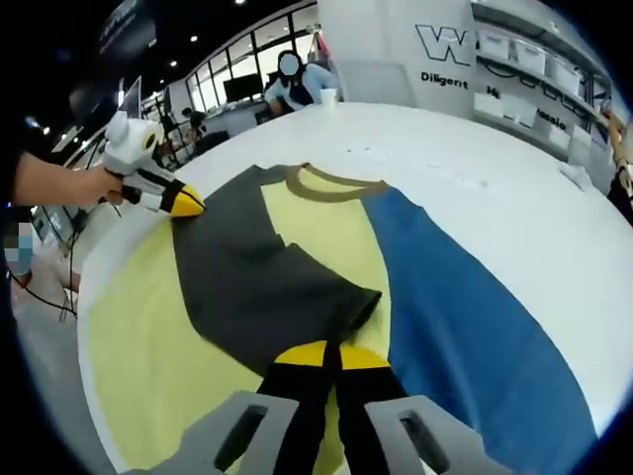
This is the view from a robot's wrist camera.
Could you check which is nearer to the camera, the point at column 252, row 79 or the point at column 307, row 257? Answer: the point at column 307, row 257
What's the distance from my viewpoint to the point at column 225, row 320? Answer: 14.0 cm
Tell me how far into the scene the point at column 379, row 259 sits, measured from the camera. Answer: 16.4 cm
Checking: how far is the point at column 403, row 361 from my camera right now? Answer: 10.7 cm
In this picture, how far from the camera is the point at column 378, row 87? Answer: 84.4 cm
